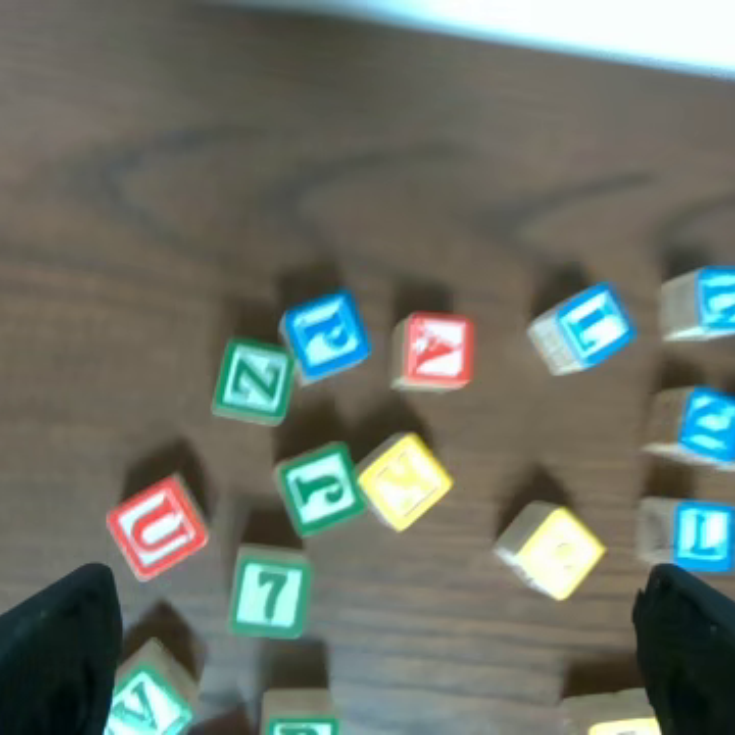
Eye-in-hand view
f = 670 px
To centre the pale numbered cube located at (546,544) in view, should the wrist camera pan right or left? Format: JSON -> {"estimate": "right"}
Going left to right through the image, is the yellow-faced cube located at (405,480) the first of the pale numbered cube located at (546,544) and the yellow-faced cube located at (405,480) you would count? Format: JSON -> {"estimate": "yes"}
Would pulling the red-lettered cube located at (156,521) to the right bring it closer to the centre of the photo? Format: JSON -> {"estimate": "yes"}
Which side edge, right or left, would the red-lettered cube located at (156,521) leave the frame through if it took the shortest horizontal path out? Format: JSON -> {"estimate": "left"}
